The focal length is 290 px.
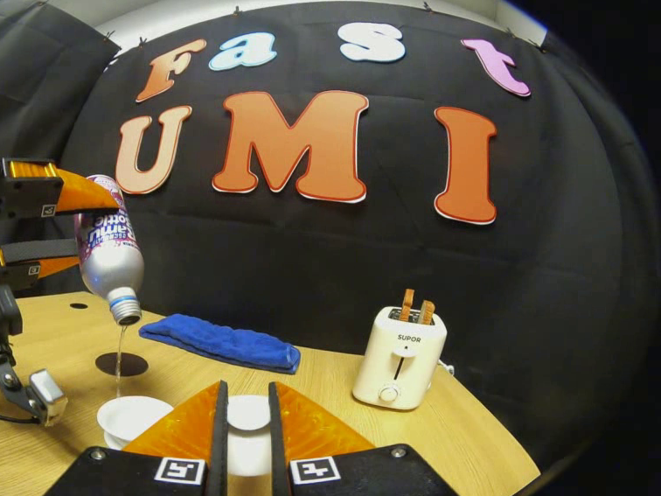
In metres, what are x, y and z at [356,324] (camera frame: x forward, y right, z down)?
(0.595, 0.064, 0.189)

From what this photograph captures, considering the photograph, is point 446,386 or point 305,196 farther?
point 305,196

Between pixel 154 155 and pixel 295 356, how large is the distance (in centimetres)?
73.4

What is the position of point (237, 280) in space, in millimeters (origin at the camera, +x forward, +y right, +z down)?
(621, -217, 87)

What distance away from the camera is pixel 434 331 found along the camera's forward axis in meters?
0.357

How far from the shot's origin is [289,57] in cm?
61.8

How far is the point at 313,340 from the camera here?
0.610m

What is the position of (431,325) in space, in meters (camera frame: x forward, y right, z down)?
(0.386, 0.159, 0.125)

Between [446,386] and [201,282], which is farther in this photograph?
[201,282]

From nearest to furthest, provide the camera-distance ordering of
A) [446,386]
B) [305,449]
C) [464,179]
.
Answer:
[305,449] < [446,386] < [464,179]

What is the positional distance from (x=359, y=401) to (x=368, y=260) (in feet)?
1.018

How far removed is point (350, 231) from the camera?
0.581m

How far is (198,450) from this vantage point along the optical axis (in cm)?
6.7

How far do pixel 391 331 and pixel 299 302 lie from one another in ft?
0.924

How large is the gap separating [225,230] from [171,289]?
24.0cm

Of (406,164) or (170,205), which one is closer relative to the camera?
(406,164)

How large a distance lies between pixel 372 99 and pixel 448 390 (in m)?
0.699

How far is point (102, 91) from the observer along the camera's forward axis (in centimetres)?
72.4

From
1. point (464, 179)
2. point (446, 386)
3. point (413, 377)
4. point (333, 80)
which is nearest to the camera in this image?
point (413, 377)

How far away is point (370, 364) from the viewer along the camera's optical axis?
1.253 ft

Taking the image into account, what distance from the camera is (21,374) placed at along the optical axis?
0.550 feet

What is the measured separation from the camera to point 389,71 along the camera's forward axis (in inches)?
22.20

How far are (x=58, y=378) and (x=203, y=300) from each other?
427 mm
